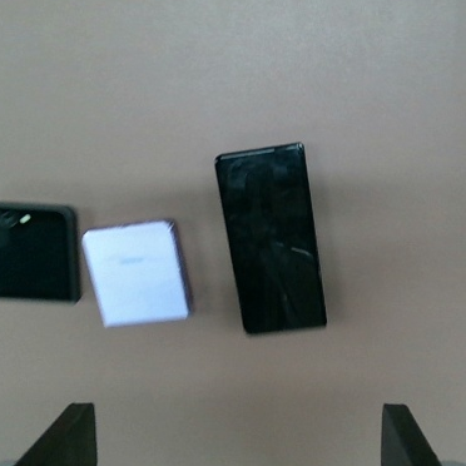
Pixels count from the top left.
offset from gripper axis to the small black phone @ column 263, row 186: Right 1 centimeter and up 8 centimeters.
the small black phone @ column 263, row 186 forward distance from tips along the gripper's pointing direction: 22 centimeters.
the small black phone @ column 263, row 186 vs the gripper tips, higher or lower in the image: Higher.
